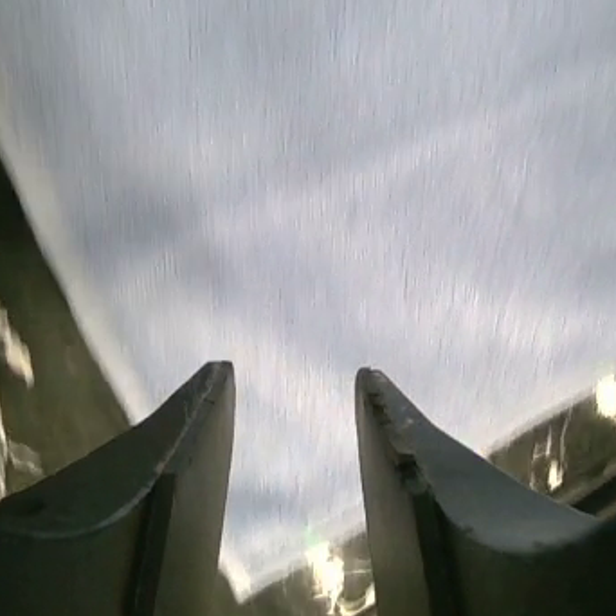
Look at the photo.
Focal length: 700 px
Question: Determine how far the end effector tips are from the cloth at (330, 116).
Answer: 89 millimeters

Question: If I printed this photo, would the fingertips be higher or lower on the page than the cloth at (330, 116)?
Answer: lower

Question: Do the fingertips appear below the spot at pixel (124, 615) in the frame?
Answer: no

